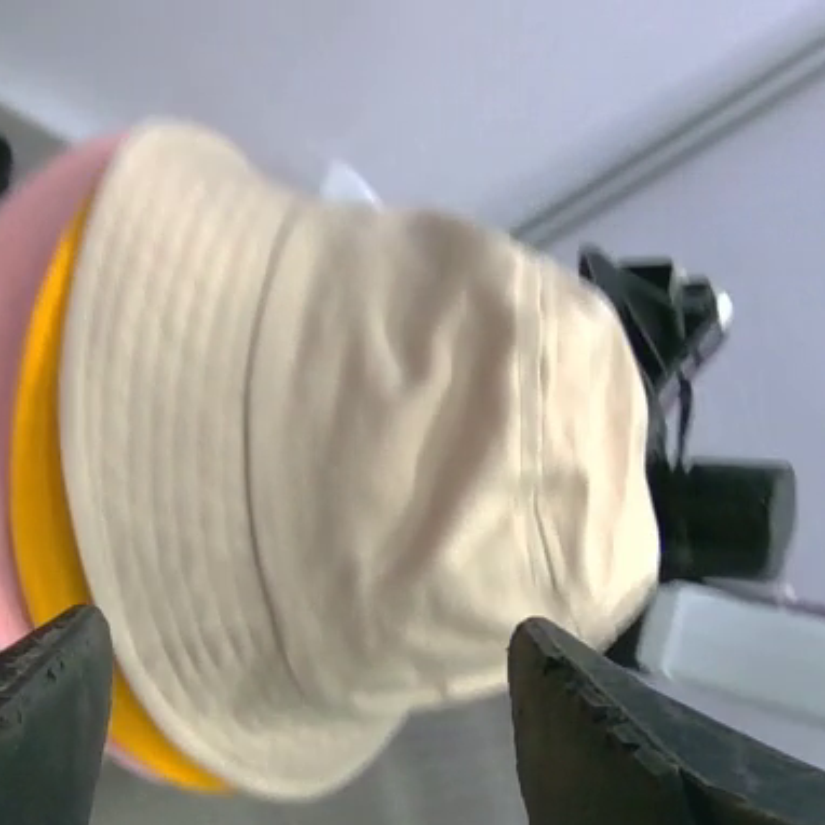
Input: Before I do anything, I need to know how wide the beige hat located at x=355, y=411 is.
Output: ~17.7 cm.
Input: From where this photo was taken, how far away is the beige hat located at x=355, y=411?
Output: ~24.4 cm.
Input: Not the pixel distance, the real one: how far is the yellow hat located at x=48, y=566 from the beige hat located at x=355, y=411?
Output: ~9.5 cm.
